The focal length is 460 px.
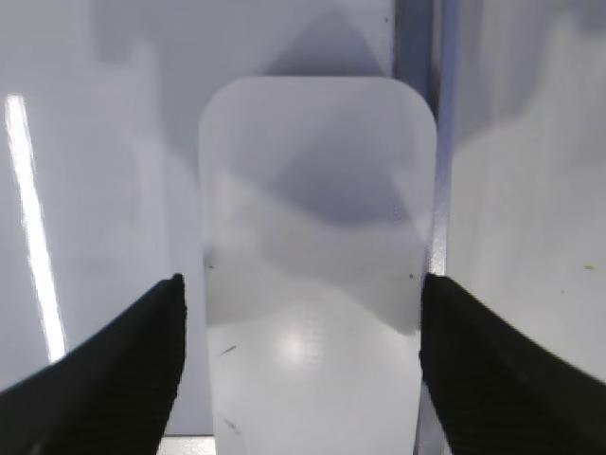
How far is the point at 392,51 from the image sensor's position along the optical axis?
13.8 centimetres

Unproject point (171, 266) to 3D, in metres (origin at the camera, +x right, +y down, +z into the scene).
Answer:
(-0.046, 0.019, 0.160)

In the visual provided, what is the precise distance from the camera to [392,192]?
120mm

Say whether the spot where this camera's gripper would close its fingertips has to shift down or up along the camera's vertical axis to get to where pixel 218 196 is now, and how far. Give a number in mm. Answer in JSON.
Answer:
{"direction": "up", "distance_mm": 29}

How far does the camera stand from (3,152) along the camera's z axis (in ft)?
0.49

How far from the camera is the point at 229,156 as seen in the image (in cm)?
11.9

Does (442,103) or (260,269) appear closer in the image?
(260,269)

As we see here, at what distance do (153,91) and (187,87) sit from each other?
10 mm

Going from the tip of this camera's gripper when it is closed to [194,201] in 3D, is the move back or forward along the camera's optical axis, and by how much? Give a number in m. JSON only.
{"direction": "forward", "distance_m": 0.032}

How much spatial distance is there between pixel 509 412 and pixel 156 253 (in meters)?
0.12

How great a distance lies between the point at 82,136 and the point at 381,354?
0.11 meters

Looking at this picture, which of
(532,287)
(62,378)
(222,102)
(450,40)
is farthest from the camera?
(532,287)

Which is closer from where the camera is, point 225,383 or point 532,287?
point 225,383

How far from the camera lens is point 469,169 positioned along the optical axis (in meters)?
0.16

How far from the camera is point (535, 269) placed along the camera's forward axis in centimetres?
17.0

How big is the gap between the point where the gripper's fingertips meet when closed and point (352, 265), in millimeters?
18

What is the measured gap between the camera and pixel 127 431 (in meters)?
0.08

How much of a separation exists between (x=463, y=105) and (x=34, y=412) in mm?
140

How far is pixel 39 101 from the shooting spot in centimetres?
14.5

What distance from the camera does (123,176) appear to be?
15.1cm

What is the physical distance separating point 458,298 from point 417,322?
27 millimetres

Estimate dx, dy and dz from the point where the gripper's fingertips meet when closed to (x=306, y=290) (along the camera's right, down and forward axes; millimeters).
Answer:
(1, -4, 4)

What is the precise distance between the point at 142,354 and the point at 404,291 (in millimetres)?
68

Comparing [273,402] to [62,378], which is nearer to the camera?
[62,378]

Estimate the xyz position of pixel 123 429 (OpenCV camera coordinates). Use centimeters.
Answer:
(-3.2, 3.8, 8.2)

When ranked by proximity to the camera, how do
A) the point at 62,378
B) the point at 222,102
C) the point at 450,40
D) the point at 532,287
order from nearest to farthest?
the point at 62,378 < the point at 222,102 < the point at 450,40 < the point at 532,287

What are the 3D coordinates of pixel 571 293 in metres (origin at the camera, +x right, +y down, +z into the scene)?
(0.098, 0.031, 0.172)
